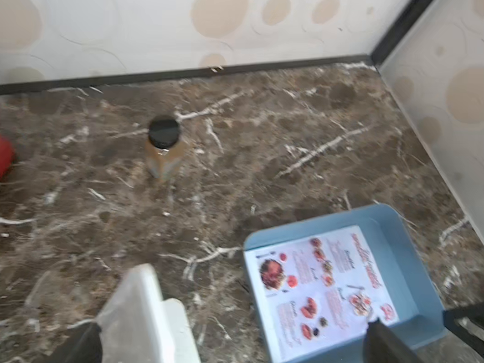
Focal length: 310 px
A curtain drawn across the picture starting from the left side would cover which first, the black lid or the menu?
the black lid
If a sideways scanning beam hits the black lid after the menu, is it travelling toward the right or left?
left
